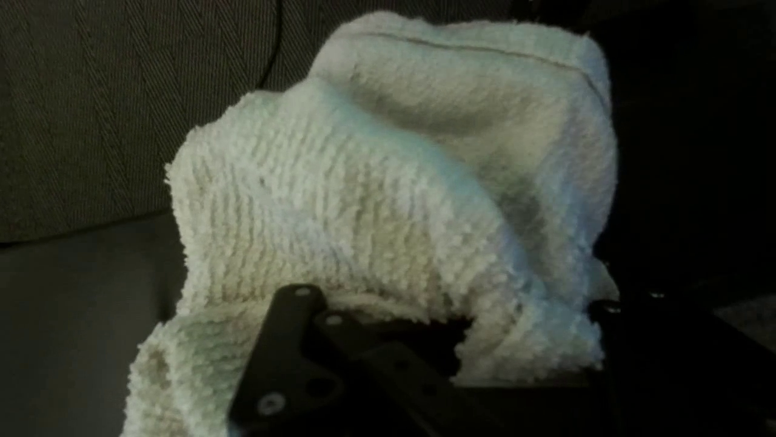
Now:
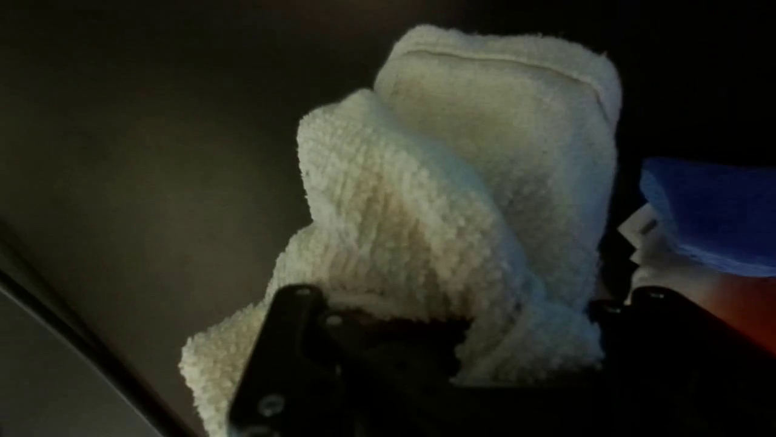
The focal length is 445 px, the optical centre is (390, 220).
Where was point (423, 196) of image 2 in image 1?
moved
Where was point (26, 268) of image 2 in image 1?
out of view
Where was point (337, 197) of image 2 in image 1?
moved
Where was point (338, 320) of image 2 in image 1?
on the gripper
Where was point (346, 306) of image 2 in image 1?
moved
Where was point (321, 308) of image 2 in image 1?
on the gripper
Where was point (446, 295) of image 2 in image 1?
moved
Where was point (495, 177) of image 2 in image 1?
moved
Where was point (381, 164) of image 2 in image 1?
moved
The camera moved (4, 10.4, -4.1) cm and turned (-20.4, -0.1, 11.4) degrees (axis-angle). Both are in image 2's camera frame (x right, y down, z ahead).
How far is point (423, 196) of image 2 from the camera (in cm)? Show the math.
In image 1: it moved, so can't triangulate
Depth: about 11.5 cm
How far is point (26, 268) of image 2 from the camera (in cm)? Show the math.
In image 1: out of view, so can't triangulate
Depth: about 27.7 cm
